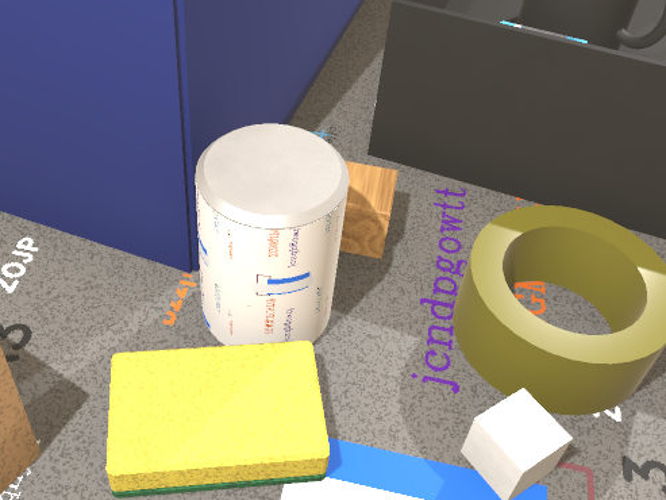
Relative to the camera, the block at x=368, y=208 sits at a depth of forty-six centimetres.
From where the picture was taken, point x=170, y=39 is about thirty-five centimetres away.
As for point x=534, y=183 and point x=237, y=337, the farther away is point x=534, y=183.
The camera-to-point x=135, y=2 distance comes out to thirty-four centimetres.
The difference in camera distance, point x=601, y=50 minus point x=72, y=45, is eight centimetres.
